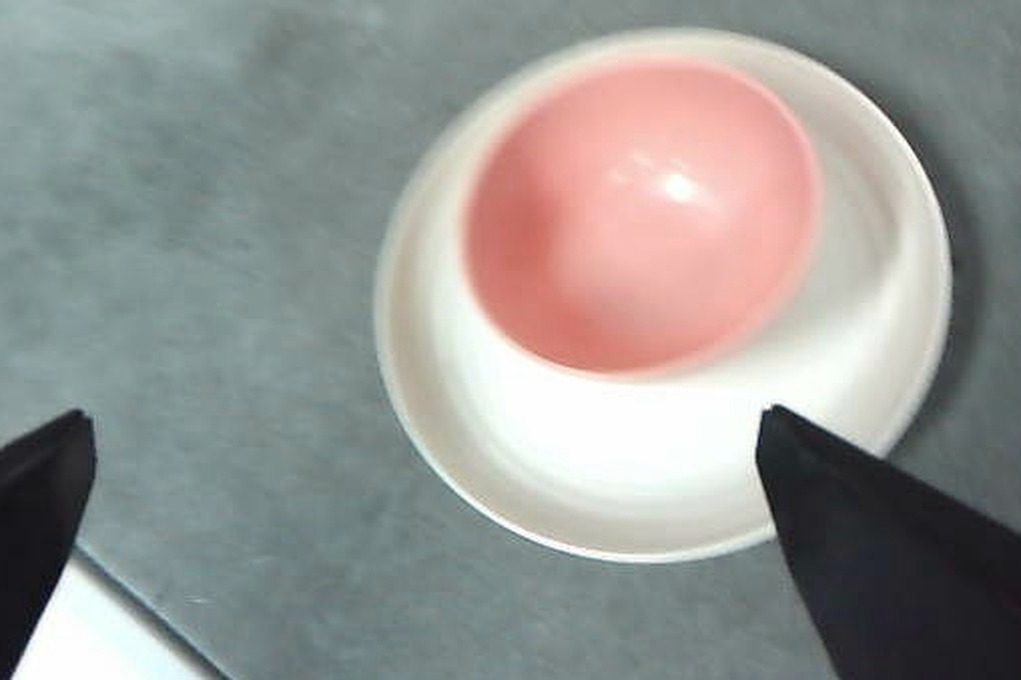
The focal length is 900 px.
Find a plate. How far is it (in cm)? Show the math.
Position in the image: (612, 468)
Edge pixels: (427, 462), (892, 122)
Size in pixels = √((892 - 427)² + (462 - 122)²) = 576 px
True size ≈ 20.3 cm
Depth = focal length · true size / size in pixels = 900 · 20.3 / 576 = 31.7 cm
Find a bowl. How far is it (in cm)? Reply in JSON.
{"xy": [642, 211], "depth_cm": 36.0}
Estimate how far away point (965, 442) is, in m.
0.287
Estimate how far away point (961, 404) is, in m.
0.292
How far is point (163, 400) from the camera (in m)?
0.432
